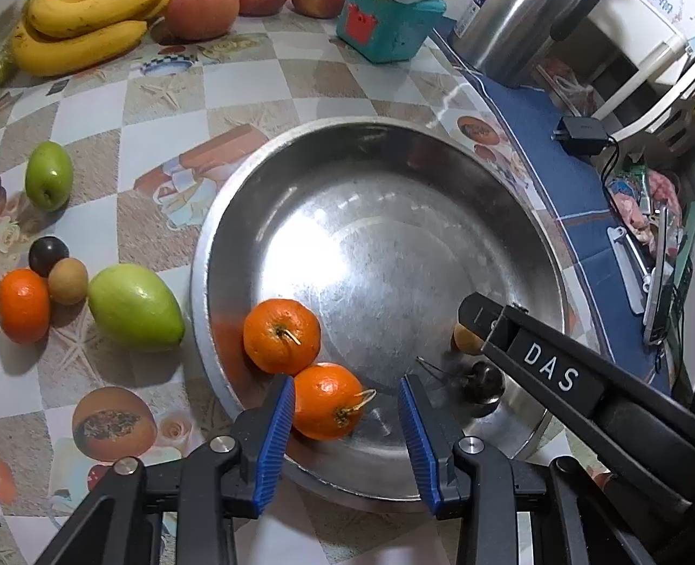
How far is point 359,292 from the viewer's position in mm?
193

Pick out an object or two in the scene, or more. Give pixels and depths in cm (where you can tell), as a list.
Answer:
- kettle [526, 7]
- stemmed orange [327, 401]: 13.5 cm
- dark stemmed fruit [486, 379]: 17.8 cm
- green mango [135, 306]: 12.3 cm
- large steel bowl [370, 128]: 20.1 cm
- charger [583, 134]: 31.9 cm

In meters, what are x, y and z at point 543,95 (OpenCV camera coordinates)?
(0.315, -0.303, 0.402)

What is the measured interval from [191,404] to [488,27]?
498mm

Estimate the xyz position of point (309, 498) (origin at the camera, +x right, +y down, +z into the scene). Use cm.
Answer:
(-2.0, 11.2, 14.5)

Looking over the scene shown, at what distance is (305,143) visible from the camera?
18.4 cm

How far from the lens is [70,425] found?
0.12 metres

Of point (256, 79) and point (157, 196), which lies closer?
point (157, 196)

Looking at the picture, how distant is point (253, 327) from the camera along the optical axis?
14.5cm

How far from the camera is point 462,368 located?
19.6cm

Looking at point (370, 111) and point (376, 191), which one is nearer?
point (376, 191)

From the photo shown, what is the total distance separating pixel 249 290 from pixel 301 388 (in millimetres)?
61

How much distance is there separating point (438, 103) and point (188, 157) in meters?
0.24

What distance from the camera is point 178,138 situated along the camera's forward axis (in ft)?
0.63

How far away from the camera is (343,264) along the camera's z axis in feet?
0.64

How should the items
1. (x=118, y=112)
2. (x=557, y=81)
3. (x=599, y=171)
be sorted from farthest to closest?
(x=557, y=81) > (x=599, y=171) > (x=118, y=112)

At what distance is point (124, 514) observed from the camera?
1.69 inches

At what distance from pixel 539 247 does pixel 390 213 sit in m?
0.12
